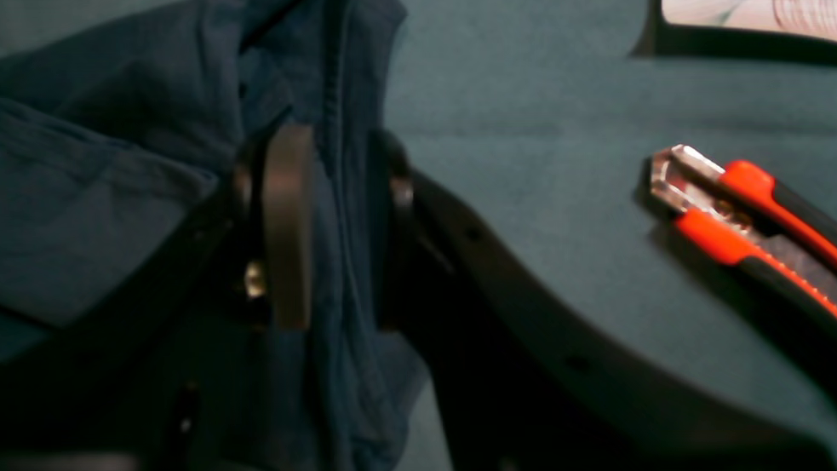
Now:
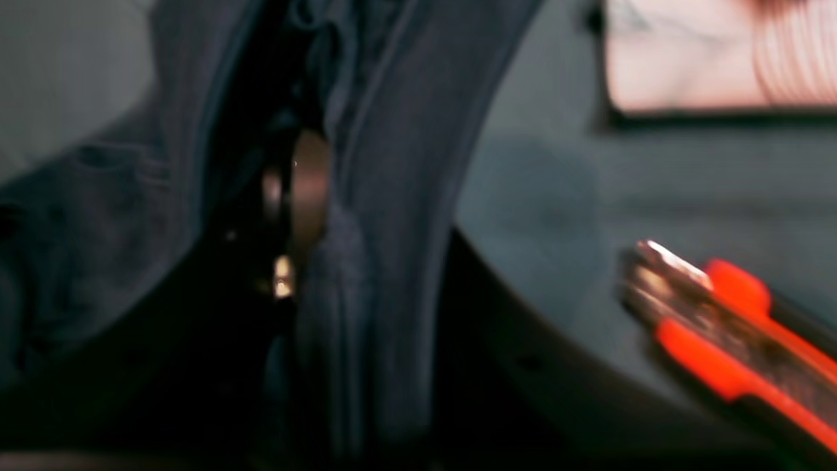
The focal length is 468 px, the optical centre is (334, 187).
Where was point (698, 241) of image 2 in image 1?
[712, 148]
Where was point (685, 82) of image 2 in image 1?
[720, 14]
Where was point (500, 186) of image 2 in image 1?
[554, 87]
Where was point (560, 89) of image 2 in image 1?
[615, 10]
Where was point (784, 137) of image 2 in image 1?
[782, 72]
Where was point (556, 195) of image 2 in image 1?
[602, 100]
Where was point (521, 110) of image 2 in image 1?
[579, 23]
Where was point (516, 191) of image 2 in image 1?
[568, 93]
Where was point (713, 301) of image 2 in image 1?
[726, 192]
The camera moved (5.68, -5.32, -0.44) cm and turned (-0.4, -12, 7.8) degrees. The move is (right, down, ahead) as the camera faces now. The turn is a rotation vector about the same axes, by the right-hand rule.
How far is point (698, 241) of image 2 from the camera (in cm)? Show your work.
Match in image 1: (712, 148)
Lens distortion: small
Without the rotation = (712, 148) rotated by (0.4, 12, -7.8) degrees = (898, 65)
Shift in x = 898 - 698 = 200 px
Pixels from centre = 898 - 334 = 564 px
Depth = (focal length × move right - pixels from centre × move ahead) / shift = (468 × 5.68 - 564 × (-0.44)) / 200 = (2658.24 - (-248.16)) / 200 = 2906.4 / 200 = 14.5 cm
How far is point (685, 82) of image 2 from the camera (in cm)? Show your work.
Match in image 1: (720, 14)
Lens distortion: small
Without the rotation = (720, 14) rotated by (0.4, 12, -7.8) degrees = (887, -101)
Shift in x = 887 - 685 = 202 px
Pixels from centre = 887 - 334 = 553 px
Depth = (focal length × move right - pixels from centre × move ahead) / shift = (468 × 5.68 - 553 × (-0.44)) / 202 = (2658.24 - (-243.32)) / 202 = 2901.56 / 202 = 14.4 cm
